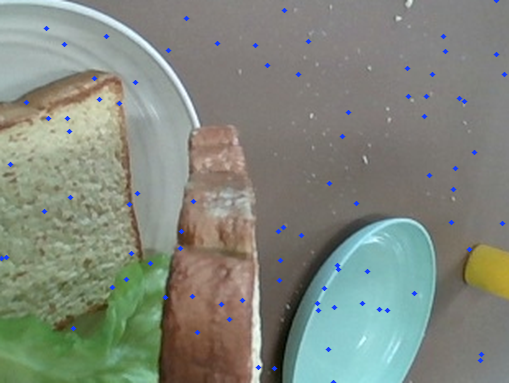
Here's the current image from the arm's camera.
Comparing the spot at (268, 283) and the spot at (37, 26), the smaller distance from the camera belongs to the spot at (37, 26).
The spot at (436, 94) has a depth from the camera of 55.6 cm.
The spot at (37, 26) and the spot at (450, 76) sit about 40.6 cm from each other.
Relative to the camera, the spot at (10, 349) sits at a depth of 23.6 cm.
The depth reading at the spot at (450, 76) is 56.4 cm.
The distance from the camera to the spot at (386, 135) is 51.3 cm.
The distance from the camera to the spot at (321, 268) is 48.4 cm.
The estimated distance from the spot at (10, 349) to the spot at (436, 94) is 43.0 cm.
